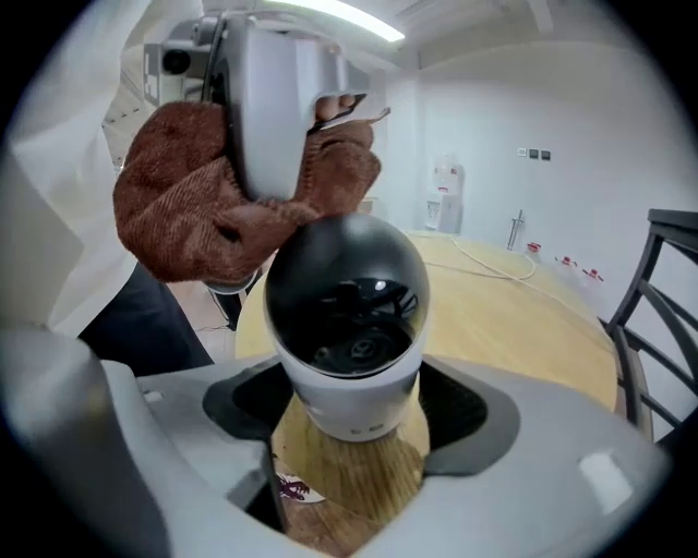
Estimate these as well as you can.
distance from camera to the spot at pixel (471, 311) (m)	0.2
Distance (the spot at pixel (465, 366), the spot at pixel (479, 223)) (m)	1.9
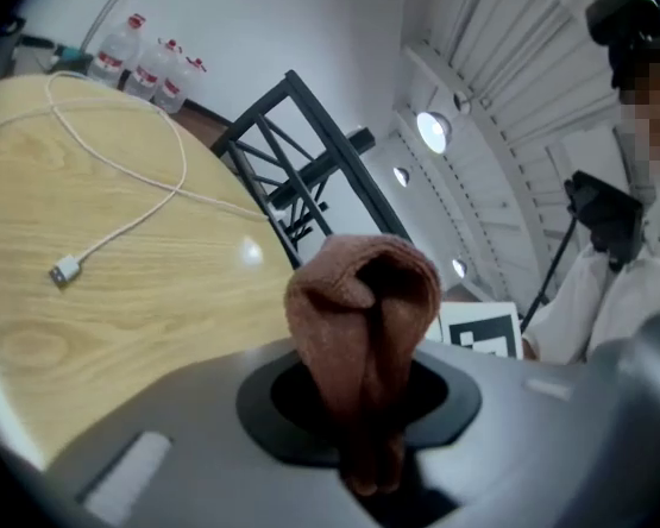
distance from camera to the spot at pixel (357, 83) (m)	1.7
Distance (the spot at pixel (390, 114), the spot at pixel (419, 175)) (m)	1.5
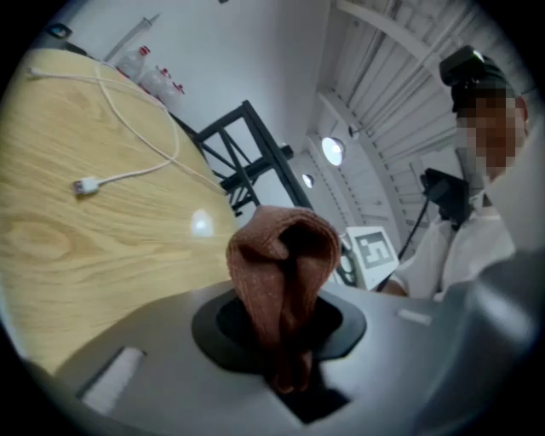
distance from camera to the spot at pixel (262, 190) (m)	3.6
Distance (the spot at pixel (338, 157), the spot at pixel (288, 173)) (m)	1.6
